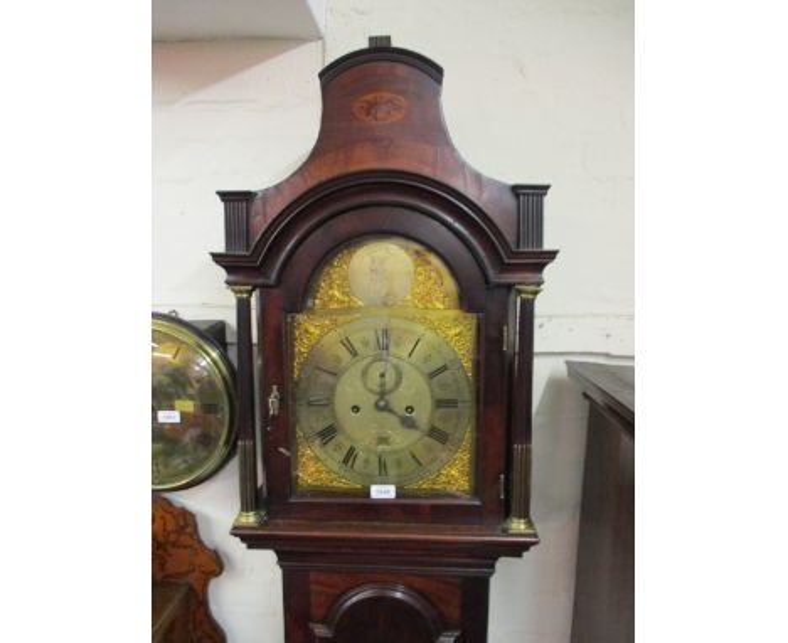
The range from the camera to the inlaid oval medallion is 810 millimeters.
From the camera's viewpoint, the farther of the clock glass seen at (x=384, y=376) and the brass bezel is the brass bezel.
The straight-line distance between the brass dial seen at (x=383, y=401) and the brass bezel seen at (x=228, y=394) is 389 millimeters.
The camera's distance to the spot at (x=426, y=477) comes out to 866 millimeters.
